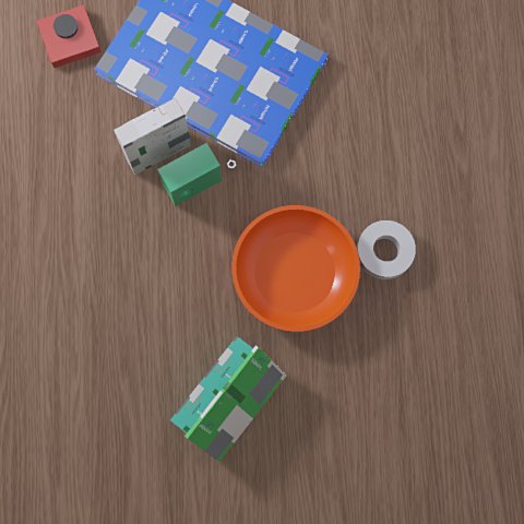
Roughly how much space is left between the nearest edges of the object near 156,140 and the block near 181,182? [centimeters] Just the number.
2.6
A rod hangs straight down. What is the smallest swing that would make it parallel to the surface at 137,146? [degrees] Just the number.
0
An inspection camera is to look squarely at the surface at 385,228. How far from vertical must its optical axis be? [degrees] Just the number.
0
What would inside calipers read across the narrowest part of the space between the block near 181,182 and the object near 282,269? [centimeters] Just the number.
7.0
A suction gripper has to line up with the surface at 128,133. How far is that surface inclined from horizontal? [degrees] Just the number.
0
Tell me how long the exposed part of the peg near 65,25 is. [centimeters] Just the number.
0.7
